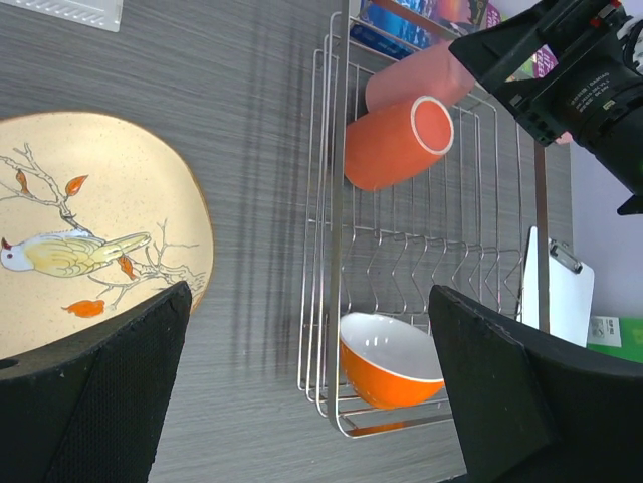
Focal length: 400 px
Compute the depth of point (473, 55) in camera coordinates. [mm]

about 340 millimeters

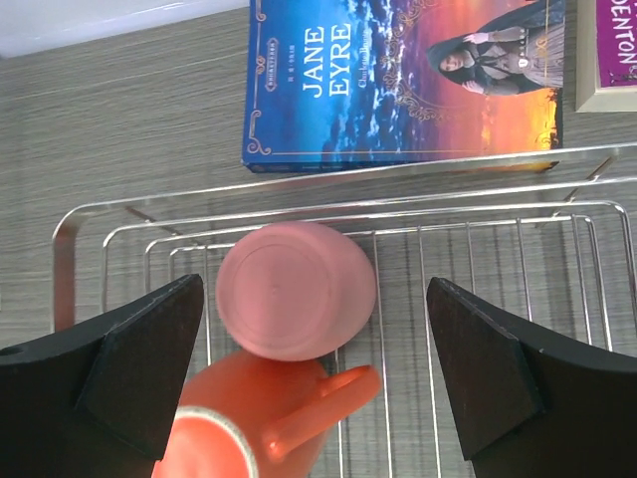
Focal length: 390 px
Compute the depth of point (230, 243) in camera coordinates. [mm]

about 301 millimeters

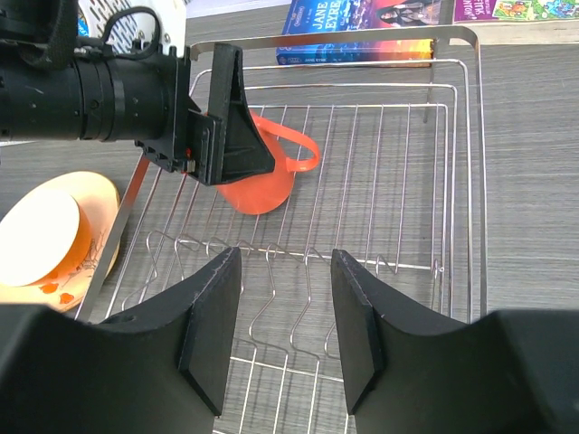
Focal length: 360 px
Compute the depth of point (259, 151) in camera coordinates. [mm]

about 301 millimeters

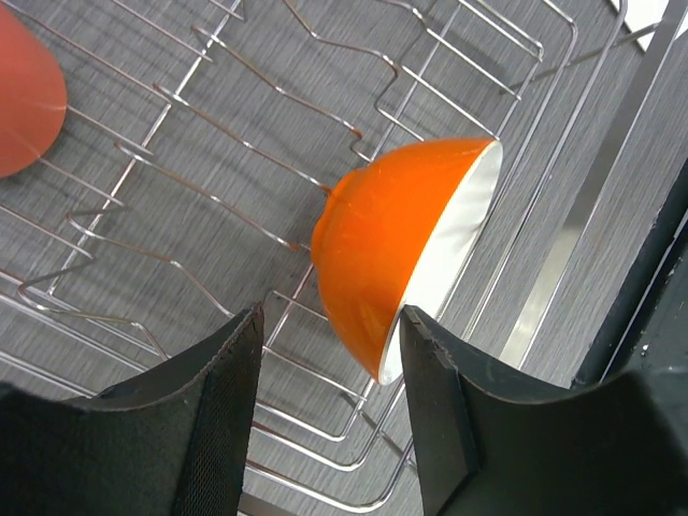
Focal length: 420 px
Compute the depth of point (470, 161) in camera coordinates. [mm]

about 148 millimeters

